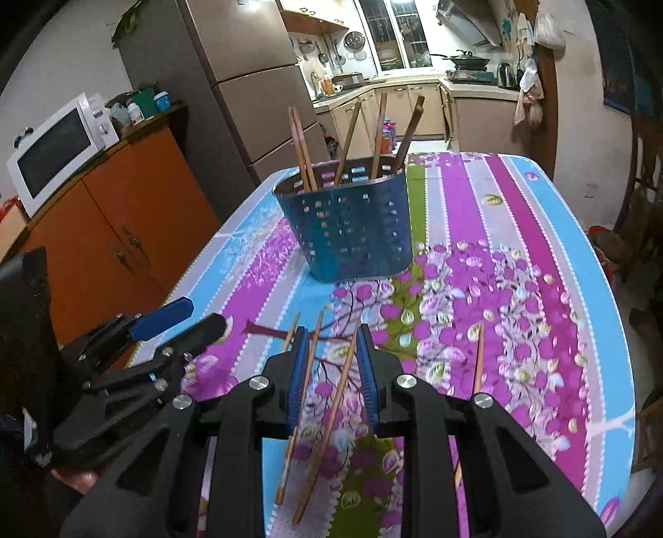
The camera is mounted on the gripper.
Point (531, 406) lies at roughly 16.3 centimetres from the camera.
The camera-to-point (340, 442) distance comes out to 20.3 centimetres.
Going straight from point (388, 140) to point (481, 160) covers 222.3 centimetres.
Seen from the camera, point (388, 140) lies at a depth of 238.9 centimetres.
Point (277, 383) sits 8.4 centimetres from the camera.
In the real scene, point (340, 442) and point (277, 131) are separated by 107.6 centimetres, point to point.
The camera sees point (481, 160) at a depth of 49.5 centimetres.
